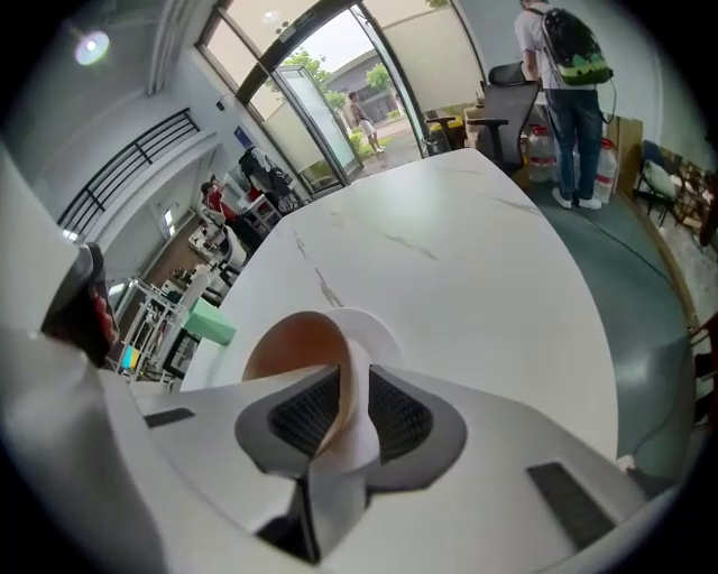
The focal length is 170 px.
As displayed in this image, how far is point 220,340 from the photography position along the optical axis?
0.875 feet

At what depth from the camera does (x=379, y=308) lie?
17.6 centimetres

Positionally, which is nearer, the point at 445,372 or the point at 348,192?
the point at 445,372

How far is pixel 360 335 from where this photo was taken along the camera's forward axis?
0.529 feet

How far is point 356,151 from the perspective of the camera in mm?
2898

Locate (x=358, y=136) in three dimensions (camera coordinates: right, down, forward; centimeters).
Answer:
(4.4, -327.6, 309.4)

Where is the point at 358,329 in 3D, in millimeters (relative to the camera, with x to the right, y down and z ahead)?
(2, 47, 166)

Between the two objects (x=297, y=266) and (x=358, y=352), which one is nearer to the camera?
(x=358, y=352)

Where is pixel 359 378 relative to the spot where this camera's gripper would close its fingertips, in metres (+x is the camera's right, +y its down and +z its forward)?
(0.010, 0.031, 0.030)

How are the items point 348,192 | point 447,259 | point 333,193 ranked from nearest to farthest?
point 447,259 < point 348,192 < point 333,193

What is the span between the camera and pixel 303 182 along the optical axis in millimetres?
3194

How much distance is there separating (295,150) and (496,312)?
149.36 inches

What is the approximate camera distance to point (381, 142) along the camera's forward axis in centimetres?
334.7

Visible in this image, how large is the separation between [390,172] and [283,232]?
374mm

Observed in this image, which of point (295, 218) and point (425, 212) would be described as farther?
point (295, 218)

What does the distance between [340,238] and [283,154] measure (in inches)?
147.37

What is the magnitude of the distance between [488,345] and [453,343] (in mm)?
28

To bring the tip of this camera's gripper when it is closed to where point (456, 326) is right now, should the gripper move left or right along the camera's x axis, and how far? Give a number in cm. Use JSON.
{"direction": "right", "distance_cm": 9.1}

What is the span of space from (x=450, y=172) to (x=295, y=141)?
3.492 metres

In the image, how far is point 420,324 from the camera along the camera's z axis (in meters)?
0.145

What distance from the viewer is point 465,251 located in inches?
6.55

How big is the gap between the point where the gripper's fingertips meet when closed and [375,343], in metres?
0.047

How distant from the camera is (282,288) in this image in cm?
29.8

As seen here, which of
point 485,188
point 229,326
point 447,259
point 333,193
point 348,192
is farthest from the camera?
point 333,193

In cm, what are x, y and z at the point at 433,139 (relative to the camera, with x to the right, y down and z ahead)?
(90.8, -168.4, 153.9)

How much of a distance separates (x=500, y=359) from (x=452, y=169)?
0.354 m

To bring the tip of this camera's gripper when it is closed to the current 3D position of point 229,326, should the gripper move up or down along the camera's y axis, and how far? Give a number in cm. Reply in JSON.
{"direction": "down", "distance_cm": 3.4}
